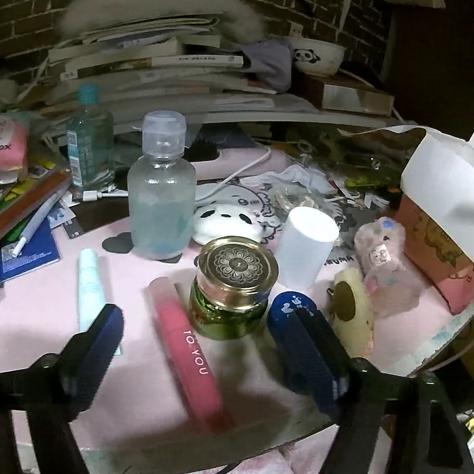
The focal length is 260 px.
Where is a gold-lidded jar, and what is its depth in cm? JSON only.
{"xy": [231, 287], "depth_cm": 12.9}
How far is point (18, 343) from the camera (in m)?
0.129
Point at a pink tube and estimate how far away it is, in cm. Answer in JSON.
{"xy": [188, 353], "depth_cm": 12.9}
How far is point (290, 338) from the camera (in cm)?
9.5
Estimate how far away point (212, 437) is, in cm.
11.0
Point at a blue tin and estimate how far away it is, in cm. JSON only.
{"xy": [283, 301], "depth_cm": 15.1}
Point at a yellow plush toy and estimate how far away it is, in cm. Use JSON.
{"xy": [352, 313], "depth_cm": 14.6}
